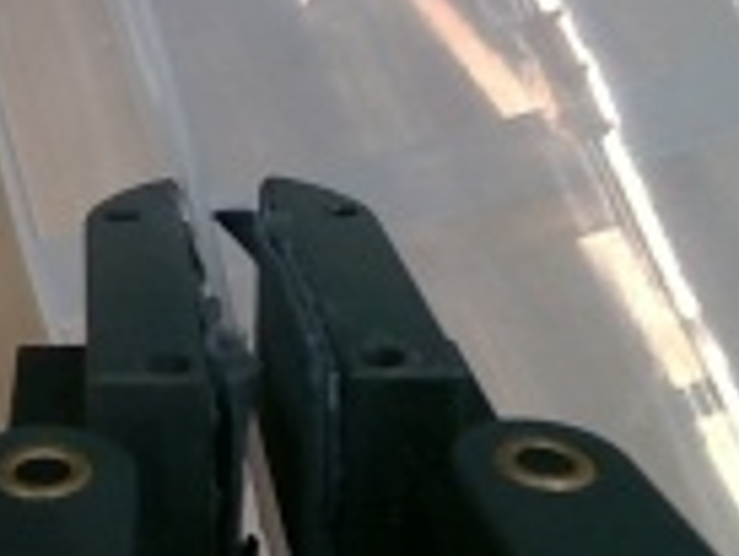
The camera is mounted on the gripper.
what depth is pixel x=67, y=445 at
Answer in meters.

0.070

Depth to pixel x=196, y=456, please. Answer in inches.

3.1

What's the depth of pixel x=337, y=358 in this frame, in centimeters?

8.0

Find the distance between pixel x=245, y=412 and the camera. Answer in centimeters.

8.5

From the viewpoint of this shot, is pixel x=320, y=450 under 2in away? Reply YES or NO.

NO

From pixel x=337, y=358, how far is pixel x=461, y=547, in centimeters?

1.6

